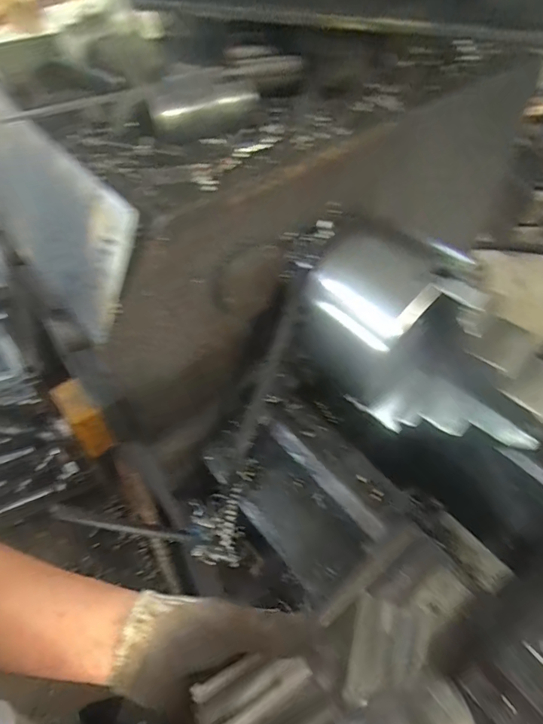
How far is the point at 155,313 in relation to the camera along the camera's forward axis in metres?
0.460

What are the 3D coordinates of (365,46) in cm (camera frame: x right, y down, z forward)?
(12.5, -41.8, 58.9)

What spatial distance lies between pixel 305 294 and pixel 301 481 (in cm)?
28.4

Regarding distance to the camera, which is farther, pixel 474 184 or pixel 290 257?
pixel 474 184

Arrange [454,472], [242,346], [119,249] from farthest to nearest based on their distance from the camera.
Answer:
[454,472] → [242,346] → [119,249]

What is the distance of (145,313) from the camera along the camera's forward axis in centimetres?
45.0

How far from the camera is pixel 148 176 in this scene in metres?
0.443

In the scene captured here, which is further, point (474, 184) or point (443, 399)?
point (474, 184)

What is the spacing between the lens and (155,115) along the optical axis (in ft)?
1.489

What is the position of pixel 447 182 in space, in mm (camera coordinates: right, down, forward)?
(267, -273, 674)

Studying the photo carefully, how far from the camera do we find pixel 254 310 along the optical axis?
55.2 cm

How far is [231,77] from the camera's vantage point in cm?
47.1

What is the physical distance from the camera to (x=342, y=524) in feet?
1.999

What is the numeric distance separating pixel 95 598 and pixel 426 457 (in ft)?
1.682

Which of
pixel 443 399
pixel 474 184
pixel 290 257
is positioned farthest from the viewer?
pixel 474 184

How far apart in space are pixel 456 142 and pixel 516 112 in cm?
15.9

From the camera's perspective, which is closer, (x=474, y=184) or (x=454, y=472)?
(x=454, y=472)

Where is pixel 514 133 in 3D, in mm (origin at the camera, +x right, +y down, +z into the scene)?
(396, -372, 722)

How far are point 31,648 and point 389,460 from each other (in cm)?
52.7

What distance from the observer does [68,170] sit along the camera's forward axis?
1.410 ft

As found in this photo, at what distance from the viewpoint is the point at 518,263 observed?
188.9 centimetres

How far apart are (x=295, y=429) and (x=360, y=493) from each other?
0.405ft

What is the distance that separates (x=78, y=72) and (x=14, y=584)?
538 mm
